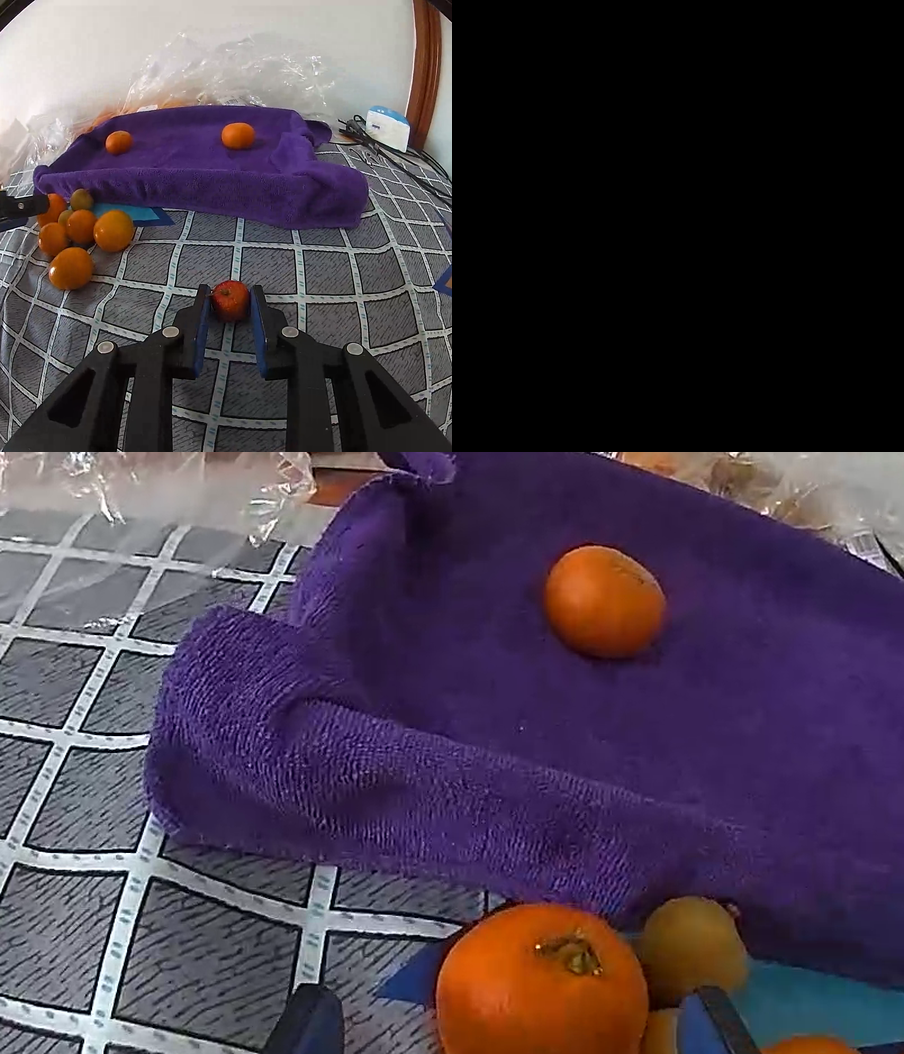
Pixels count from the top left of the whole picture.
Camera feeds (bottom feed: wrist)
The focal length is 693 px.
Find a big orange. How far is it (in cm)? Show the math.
Position in the image: (542, 1006)
Opposite edges: (439, 1043), (642, 970)
Size in the image = sqrt((642 - 439)**2 + (1043 - 970)**2) = 216 px
Actual size ~ 4.1 cm
Depth = focal length * actual size / size in the image = 693 * 4.1 / 216 = 13.2 cm
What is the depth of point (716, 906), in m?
0.15
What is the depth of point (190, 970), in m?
0.13
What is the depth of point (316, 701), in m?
0.14
